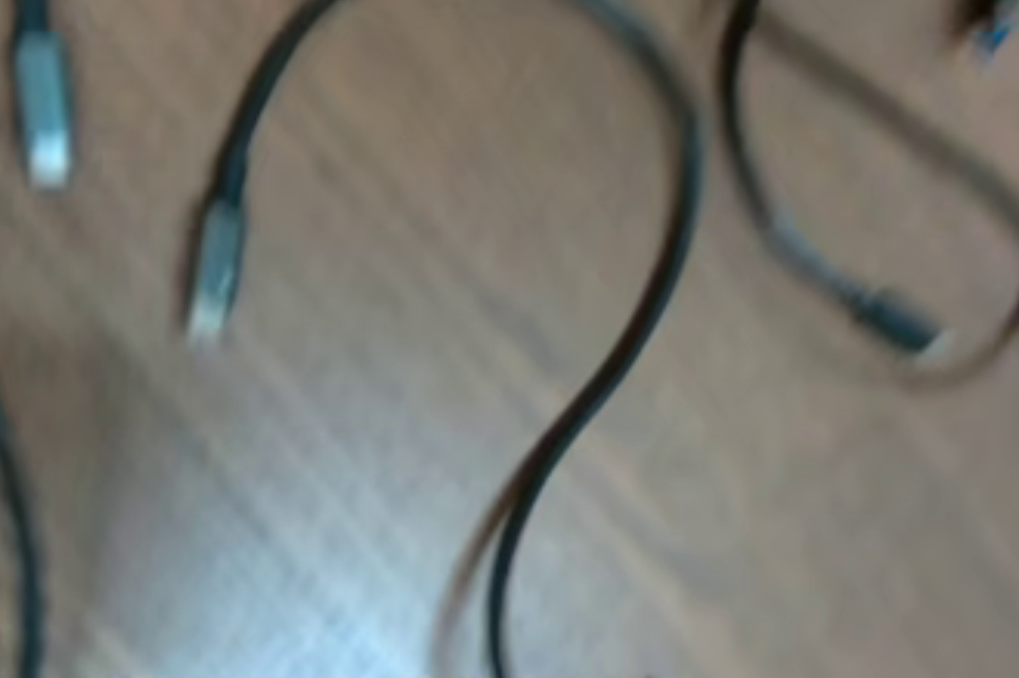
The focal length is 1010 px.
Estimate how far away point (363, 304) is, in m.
0.240
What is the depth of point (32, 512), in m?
0.212
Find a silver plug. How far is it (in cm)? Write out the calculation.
Pixel: (38, 47)
Opposite edges: (37, 31), (50, 185)
Size in pixels = sqrt((50 - 37)**2 + (185 - 31)**2) = 155 px
Real size ~ 3.3 cm
Depth = focal length * real size / size in pixels = 1010 * 3.3 / 155 = 21.5 cm
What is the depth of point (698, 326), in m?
0.274
